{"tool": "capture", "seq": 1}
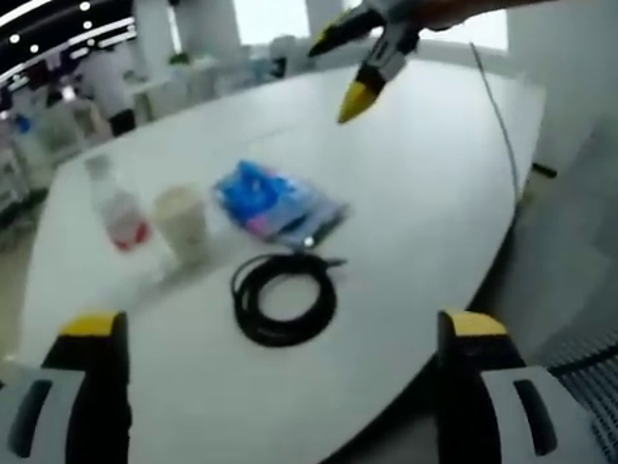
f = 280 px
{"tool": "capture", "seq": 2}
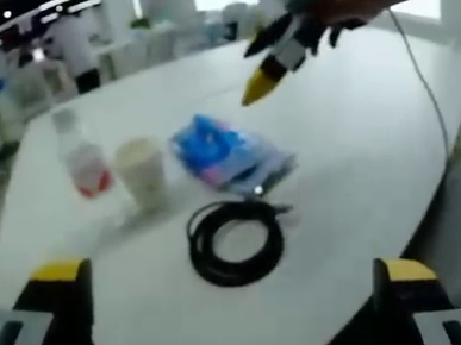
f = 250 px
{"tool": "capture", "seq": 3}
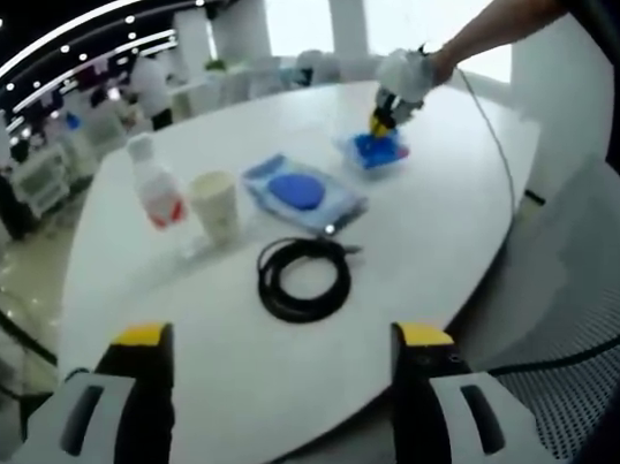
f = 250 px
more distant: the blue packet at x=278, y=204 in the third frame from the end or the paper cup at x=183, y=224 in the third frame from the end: the blue packet
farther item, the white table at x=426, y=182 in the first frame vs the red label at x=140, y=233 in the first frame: the white table
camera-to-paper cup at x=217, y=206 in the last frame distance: 11.9 inches
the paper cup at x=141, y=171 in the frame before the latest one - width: 2.3 inches
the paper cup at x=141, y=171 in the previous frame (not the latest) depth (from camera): 11.8 inches
